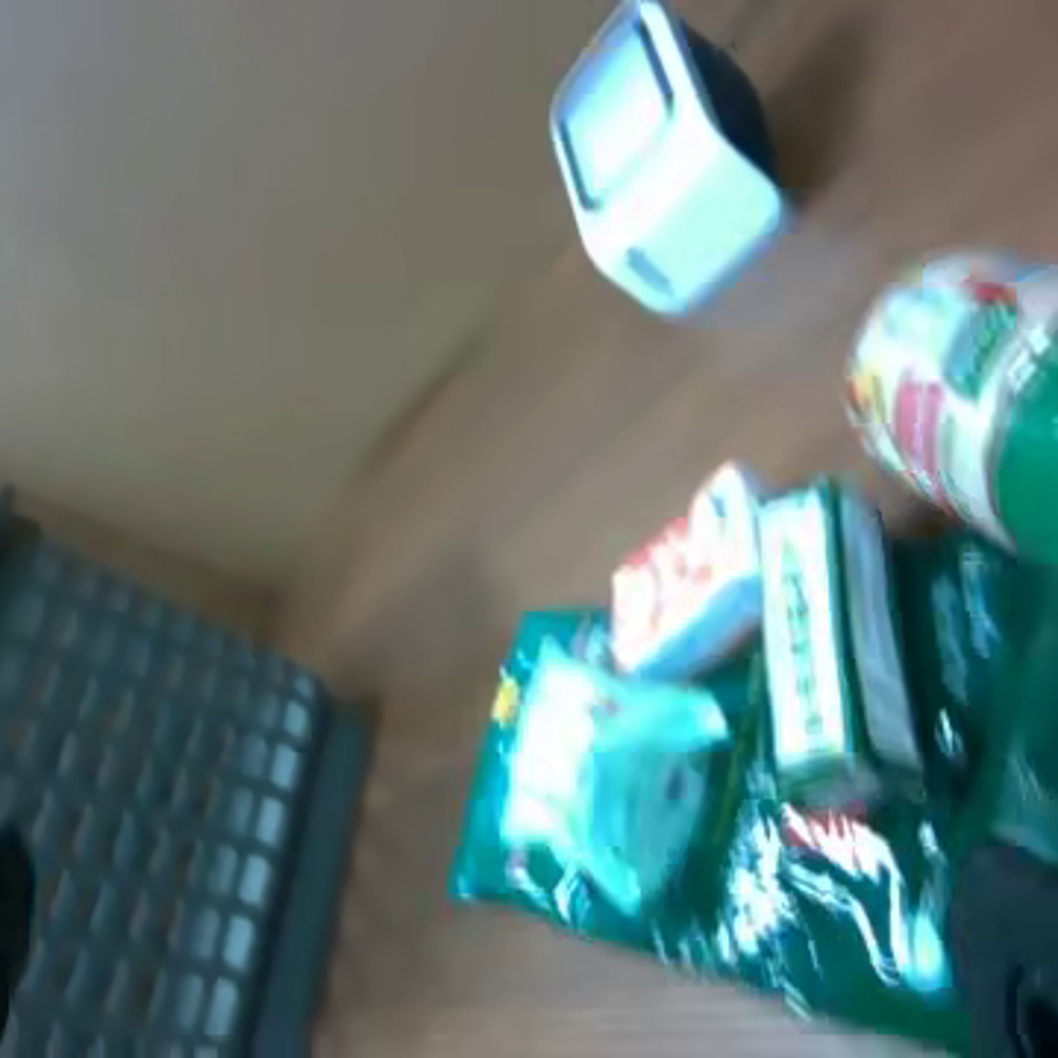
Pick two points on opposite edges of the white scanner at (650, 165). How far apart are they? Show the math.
Actual span: about 11.7 cm
Endpoints: (579, 237), (743, 73)
Span in pixels = sqrt((743 - 579)^2 + (237 - 73)^2) = 232 px
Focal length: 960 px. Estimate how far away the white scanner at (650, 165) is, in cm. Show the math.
Distance from the camera = focal length * actual span / span in pixels = 960 * 11.7 / 232 = 48.4 cm
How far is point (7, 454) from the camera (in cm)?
100.5
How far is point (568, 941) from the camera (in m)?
0.374
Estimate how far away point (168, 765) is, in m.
0.580
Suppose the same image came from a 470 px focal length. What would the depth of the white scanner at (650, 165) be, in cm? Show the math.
Distance from the camera = focal length * actual span / span in pixels = 470 * 11.7 / 232 = 23.7 cm
